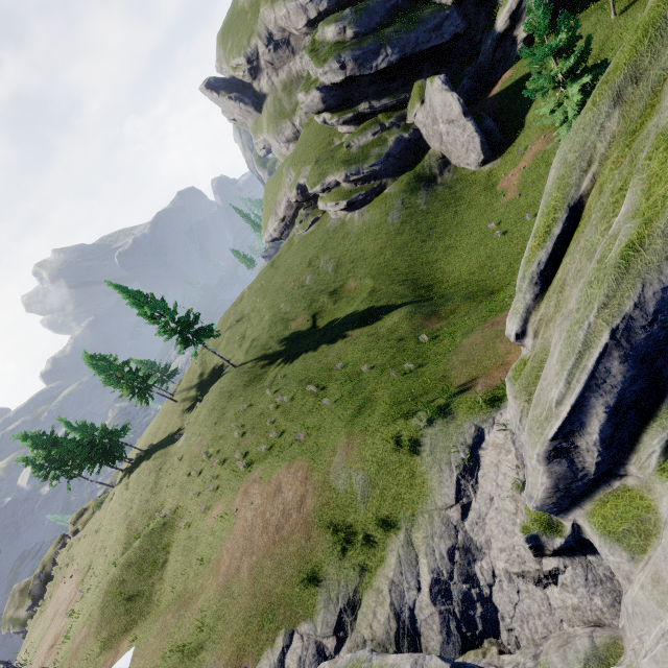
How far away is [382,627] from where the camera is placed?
1212 cm

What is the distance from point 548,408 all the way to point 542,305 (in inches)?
87.4

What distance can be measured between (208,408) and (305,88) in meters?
39.2

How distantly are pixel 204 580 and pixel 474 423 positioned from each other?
18.2 m

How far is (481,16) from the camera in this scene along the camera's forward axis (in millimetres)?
32312

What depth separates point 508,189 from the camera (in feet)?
94.4

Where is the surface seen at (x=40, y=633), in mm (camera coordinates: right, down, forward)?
(-35517, 36148, 40375)

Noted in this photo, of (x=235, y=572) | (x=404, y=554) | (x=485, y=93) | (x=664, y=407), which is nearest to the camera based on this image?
(x=664, y=407)

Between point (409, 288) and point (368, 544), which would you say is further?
point (409, 288)

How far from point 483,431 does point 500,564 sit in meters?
3.95

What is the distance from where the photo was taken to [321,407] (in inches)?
898

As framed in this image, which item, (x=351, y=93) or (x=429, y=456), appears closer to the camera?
(x=429, y=456)

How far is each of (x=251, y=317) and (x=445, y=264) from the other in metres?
29.1

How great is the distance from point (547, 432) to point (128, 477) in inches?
1829

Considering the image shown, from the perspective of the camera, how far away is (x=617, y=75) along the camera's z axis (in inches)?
223

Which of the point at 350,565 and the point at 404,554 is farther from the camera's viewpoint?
the point at 350,565

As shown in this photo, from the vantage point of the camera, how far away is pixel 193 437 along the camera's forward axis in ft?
113

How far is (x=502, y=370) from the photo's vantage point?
14164 millimetres

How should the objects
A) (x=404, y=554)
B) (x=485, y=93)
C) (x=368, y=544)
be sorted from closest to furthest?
(x=404, y=554), (x=368, y=544), (x=485, y=93)

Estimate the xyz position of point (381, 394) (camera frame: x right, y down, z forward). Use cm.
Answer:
(272, 343, 1911)

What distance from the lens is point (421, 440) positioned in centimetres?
1354

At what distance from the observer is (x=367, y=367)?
76.7 feet

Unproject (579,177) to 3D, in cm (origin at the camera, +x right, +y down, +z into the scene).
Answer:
(466, -296, 633)
